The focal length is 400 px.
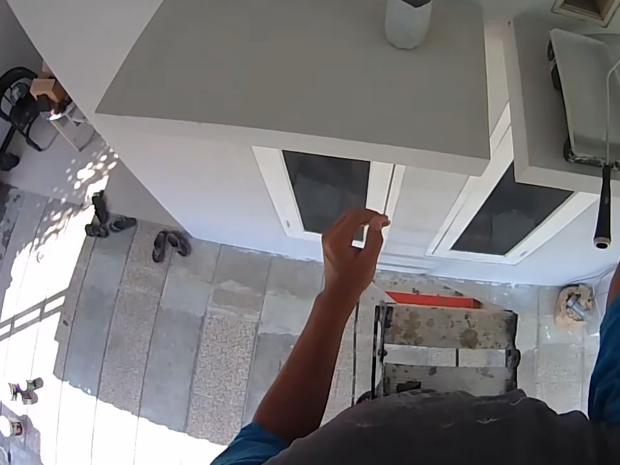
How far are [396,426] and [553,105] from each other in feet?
2.12

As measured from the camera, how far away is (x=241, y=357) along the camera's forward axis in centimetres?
257.3

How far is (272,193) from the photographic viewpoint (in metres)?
1.89

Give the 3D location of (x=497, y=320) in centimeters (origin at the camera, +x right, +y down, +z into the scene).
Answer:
(36.9, 18.8, 71.8)

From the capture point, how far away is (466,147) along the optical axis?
2.033ft

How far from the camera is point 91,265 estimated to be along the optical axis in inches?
109.14

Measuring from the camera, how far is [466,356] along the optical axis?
247.9 cm

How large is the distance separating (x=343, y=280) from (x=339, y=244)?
4.9 cm

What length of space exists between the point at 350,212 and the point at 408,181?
107.6 centimetres

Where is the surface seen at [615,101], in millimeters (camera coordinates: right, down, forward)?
(572, -237, 549)

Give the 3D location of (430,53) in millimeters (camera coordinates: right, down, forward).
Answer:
(225, -343, 674)

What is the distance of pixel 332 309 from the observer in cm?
52.1

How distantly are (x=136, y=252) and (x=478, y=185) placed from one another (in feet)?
7.95

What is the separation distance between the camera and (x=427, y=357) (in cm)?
246.3

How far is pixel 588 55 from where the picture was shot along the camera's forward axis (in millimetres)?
593

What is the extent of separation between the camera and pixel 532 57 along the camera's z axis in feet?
2.16

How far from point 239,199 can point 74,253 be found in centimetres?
177.0
